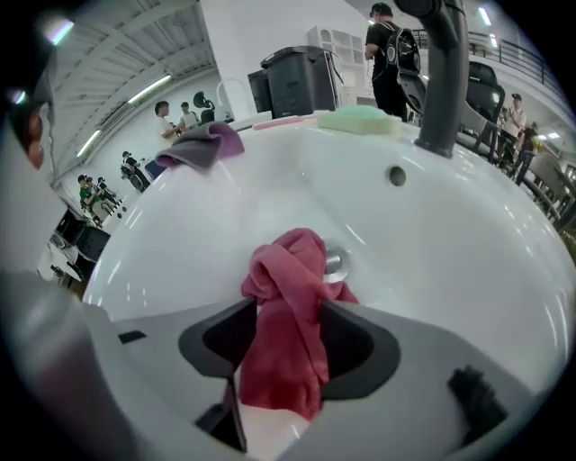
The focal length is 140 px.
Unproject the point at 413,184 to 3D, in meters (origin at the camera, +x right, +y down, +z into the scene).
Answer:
(0.112, -0.044, 0.095)

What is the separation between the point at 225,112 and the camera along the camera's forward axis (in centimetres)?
204.5

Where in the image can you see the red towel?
(289, 266)

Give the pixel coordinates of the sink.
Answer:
[467,235]

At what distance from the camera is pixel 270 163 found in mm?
265

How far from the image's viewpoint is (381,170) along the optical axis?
0.12 meters

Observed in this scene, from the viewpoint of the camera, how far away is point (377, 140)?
122 mm

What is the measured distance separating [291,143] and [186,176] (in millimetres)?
205

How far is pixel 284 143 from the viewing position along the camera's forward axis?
0.25 meters

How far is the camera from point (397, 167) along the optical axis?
10.6 centimetres

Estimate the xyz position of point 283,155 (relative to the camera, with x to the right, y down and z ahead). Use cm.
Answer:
(-1.7, -16.2, 26.2)

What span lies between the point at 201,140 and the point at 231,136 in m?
0.06

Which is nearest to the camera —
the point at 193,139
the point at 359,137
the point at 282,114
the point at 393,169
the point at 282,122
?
the point at 393,169

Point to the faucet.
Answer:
(440, 81)

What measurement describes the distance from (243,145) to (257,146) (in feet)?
0.09

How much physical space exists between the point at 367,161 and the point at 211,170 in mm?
251

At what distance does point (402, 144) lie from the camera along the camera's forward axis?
106mm

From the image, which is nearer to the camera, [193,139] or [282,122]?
[193,139]

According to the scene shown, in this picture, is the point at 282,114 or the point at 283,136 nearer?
the point at 283,136

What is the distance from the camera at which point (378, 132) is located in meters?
0.12
